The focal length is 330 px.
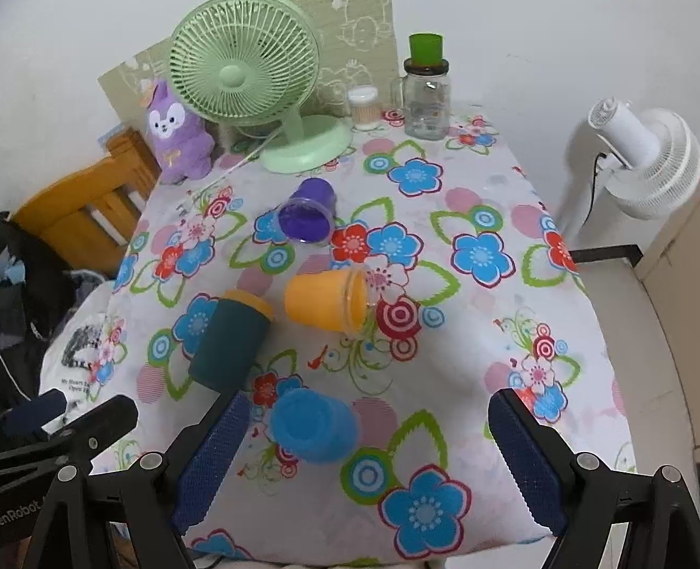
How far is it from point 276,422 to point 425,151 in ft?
1.543

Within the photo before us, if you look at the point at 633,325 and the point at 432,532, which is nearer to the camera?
the point at 432,532

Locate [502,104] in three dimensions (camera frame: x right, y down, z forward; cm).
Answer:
(33.2, -40.7, 60.1)

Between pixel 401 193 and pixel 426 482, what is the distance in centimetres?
37.8

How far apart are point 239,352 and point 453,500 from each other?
25.9 cm

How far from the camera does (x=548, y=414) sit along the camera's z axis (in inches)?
10.68

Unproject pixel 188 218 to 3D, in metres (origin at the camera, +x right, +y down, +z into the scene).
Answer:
(-0.291, -0.122, 0.535)

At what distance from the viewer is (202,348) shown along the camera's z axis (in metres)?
0.326

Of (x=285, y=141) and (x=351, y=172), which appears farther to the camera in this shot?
(x=285, y=141)

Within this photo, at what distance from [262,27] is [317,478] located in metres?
0.500

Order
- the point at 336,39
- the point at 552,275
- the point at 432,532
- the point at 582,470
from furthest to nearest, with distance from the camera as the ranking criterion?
the point at 336,39 → the point at 552,275 → the point at 432,532 → the point at 582,470

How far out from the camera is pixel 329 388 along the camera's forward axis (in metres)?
0.332

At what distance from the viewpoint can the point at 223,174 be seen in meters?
0.582

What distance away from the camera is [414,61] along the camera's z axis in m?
0.428

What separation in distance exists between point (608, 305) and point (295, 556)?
52.51 inches

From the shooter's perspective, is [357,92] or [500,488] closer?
[500,488]

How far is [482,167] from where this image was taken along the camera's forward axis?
18.71 inches

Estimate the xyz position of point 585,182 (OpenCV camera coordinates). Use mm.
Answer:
(690, -317, 762)

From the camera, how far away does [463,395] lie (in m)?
0.303

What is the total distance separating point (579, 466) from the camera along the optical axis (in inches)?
2.34

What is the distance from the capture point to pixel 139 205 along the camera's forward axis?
75.0cm

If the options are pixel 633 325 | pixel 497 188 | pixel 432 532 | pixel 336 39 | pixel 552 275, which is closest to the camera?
pixel 432 532

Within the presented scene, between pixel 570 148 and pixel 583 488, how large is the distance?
3.000 ft
